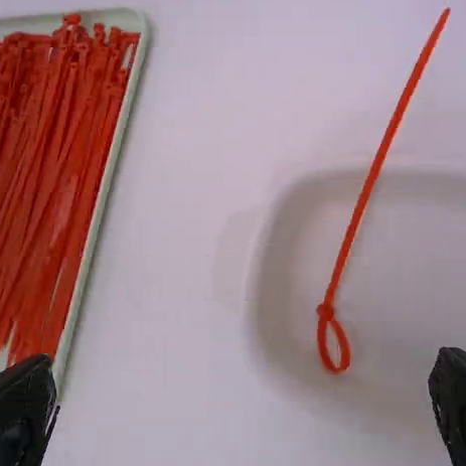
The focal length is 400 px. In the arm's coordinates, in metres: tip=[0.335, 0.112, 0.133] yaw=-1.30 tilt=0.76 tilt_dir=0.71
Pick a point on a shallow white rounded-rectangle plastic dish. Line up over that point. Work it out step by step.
Shallow white rounded-rectangle plastic dish: at (131, 20)
Going straight down, the gripper lands at: (345, 338)
Gap right in the image ≈ -0.173 m
Gap up in the image ≈ 0.278 m
Image right, in the arm's axes = (cos(yaw), sin(yaw)) = (cos(-1.30), sin(-1.30)) = (0.267, -0.964)
Image up, in the arm's axes = (-sin(yaw), cos(yaw)) = (0.964, 0.267)
Move = gap right × image right + gap up × image up = -0.173 × (0.267, -0.964) + 0.278 × (0.964, 0.267) = (0.222, 0.241) m
Target = tip + move = (0.335, 0.112) + (0.222, 0.241) = (0.557, 0.353) m
Length of the move = √(0.222² + 0.241²) = 0.328 m
Lined up to begin with (within 0.02 m)? 0.328 ≥ 0.02, so no
